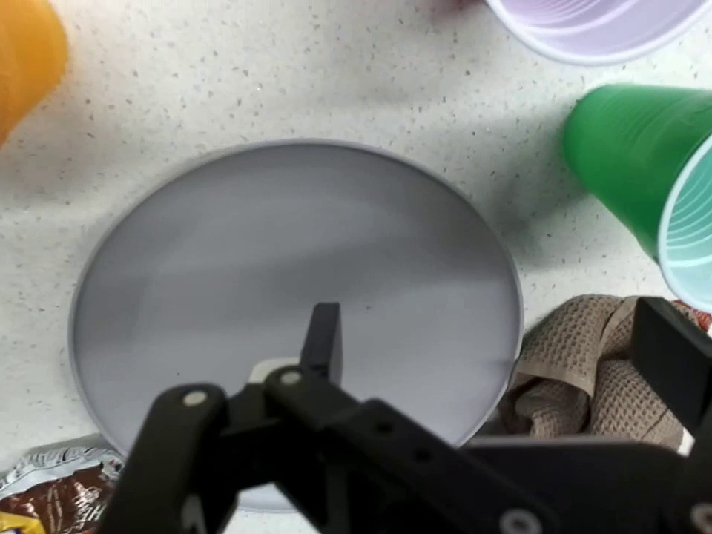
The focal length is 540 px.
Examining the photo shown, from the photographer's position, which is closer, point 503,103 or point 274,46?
point 274,46

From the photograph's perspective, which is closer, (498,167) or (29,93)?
(29,93)

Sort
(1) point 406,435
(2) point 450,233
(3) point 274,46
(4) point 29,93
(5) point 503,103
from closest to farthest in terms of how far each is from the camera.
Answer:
(1) point 406,435 < (4) point 29,93 < (3) point 274,46 < (5) point 503,103 < (2) point 450,233

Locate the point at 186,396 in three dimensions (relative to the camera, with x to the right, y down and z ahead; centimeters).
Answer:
(-3.3, 2.5, 10.8)

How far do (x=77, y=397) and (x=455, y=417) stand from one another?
24.2 cm

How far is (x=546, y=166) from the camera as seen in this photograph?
0.305 metres

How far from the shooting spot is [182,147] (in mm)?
278

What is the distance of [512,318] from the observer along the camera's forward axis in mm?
336

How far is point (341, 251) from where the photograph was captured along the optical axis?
31.1 centimetres

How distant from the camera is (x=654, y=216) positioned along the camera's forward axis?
20.0 cm

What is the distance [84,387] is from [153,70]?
18.3 centimetres

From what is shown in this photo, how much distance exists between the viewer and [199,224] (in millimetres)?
294

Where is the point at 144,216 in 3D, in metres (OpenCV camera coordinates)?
(-0.107, -0.026, 0.282)

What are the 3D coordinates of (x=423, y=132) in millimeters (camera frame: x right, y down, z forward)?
(36, -72, 288)

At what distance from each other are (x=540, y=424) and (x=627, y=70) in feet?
0.690

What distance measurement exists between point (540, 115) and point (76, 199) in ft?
0.814

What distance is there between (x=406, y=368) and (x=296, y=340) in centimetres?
7.5

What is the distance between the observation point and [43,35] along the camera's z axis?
222 millimetres

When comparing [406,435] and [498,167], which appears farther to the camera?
[498,167]

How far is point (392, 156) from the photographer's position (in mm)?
276

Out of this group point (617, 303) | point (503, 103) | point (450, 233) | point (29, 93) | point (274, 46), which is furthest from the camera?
point (617, 303)

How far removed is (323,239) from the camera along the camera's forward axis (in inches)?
12.07

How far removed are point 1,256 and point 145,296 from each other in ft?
0.238
